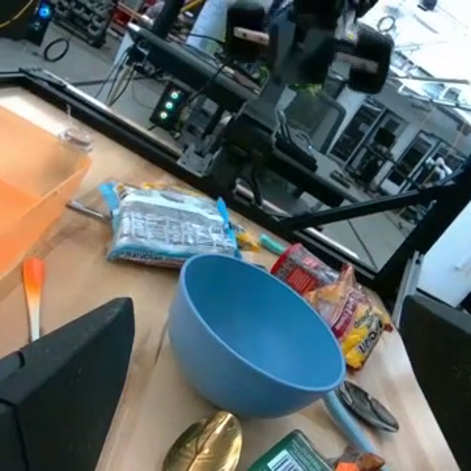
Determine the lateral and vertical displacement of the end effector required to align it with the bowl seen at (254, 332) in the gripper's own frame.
Shift 1.1cm to the right and 16.4cm down.
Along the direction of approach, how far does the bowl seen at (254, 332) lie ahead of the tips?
About 24.9cm, forward only.
